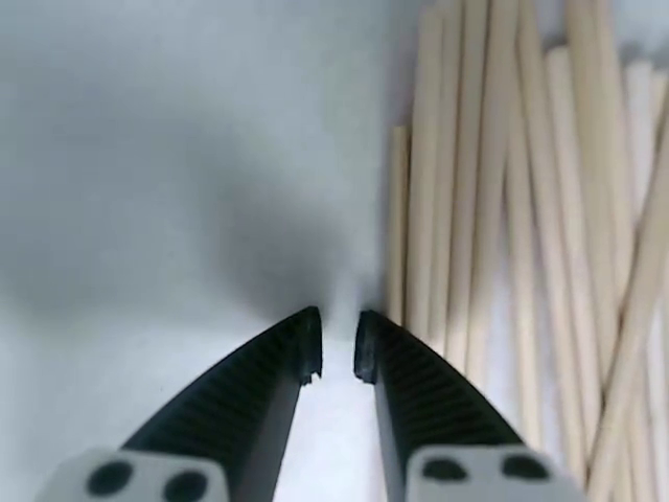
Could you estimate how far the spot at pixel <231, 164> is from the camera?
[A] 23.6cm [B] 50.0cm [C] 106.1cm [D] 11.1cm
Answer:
D
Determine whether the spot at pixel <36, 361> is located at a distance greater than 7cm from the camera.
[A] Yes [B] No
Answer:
A
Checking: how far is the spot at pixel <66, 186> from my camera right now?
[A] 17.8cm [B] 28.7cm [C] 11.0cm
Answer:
C
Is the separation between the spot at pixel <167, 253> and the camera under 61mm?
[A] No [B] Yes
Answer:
A
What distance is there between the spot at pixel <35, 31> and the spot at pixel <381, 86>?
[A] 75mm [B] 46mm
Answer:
A
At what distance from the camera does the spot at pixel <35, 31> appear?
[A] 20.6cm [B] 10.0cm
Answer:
B
